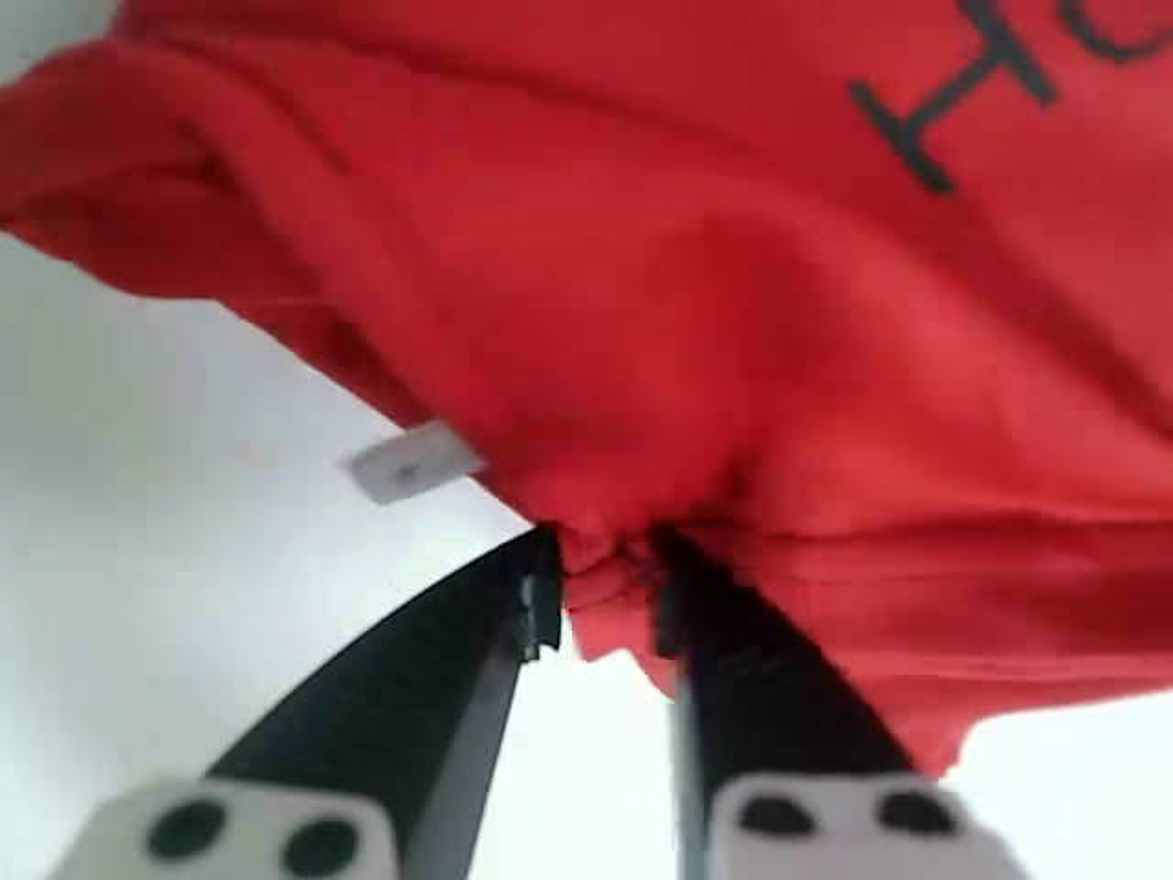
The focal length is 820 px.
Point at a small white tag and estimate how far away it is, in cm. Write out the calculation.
Location: (422, 459)
Edges: (403, 434), (426, 492)
Size in pixels = sqrt((426 - 403)^2 + (492 - 434)^2) = 62 px
True size: about 1.0 cm
Depth = focal length * true size / size in pixels = 820 * 1.0 / 62 = 13.2 cm
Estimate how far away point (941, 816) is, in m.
0.074
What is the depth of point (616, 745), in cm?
15.8
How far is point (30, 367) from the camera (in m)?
0.126
